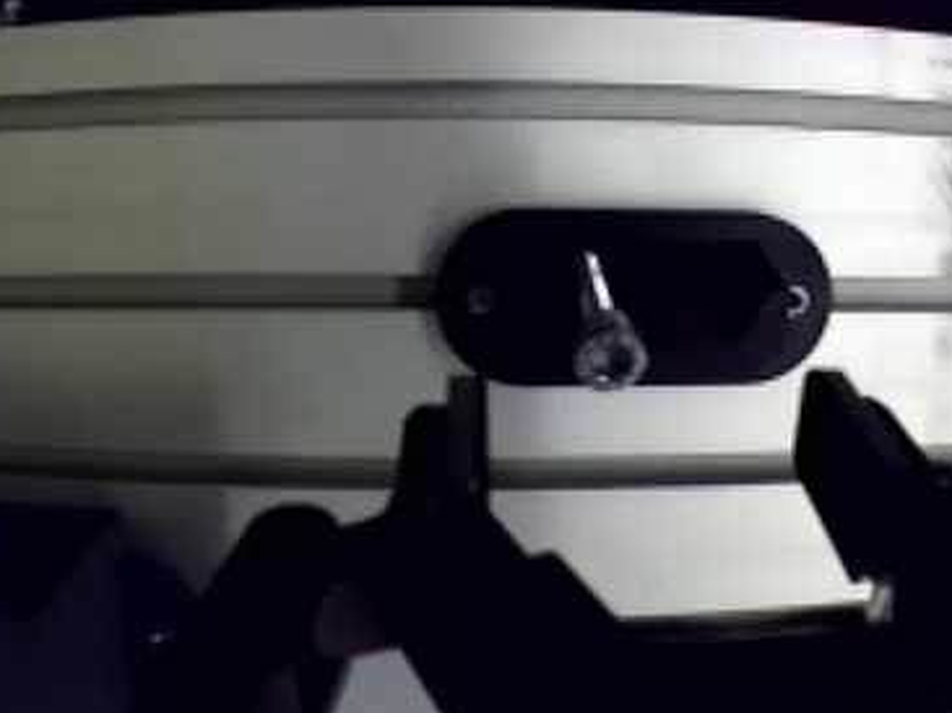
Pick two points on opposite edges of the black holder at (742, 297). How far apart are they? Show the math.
Actual span ≈ 10.6 cm
Edges: (430, 299), (833, 299)
Span in pixels = 833 − 430 = 403 px
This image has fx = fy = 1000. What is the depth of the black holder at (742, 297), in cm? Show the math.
Distance from the camera = focal length × actual span ÷ span in pixels = 1000 × 10.6 ÷ 403 = 26.3 cm
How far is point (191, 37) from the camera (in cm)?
24.8
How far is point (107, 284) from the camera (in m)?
0.264
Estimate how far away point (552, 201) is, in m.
0.257
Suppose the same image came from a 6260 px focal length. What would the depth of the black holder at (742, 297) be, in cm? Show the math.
Distance from the camera = focal length × actual span ÷ span in pixels = 6260 × 10.6 ÷ 403 = 164.7 cm
